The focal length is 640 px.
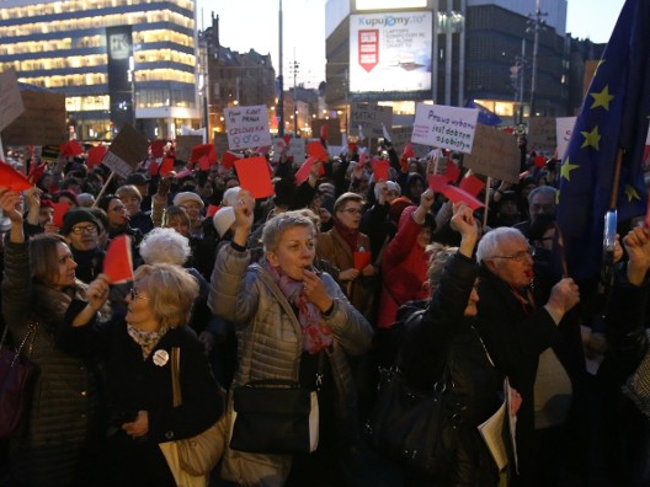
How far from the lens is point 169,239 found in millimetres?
3794

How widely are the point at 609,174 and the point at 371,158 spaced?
10.6 m

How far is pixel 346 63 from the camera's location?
258ft

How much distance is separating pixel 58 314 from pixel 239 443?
1108mm

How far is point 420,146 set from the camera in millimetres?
18512

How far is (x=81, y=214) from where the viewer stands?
432 cm

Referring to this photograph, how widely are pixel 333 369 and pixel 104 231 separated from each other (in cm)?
226

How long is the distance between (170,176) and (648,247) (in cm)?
924

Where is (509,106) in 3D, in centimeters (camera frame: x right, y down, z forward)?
(2205, -1651, 7801)

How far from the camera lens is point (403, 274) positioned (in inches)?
200

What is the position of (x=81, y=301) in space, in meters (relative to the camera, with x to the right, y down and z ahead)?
(-1.13, 0.27, 2.94)

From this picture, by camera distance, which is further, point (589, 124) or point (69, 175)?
point (69, 175)

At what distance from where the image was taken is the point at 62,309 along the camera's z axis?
3161 mm

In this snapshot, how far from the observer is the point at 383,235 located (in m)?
6.32

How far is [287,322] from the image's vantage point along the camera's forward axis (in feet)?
10.0

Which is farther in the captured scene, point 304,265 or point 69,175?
point 69,175

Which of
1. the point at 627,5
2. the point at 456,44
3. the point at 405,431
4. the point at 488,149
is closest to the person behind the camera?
the point at 405,431

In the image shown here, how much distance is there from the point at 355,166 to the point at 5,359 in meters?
9.44

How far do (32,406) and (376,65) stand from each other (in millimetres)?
61668

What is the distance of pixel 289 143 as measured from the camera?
1529cm

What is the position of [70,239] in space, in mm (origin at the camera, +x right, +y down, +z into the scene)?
(-1715, -29, 4252)

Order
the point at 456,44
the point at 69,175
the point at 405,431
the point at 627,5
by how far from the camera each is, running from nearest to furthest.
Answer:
the point at 405,431 → the point at 627,5 → the point at 69,175 → the point at 456,44

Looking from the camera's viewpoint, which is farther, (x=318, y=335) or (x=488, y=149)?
(x=488, y=149)
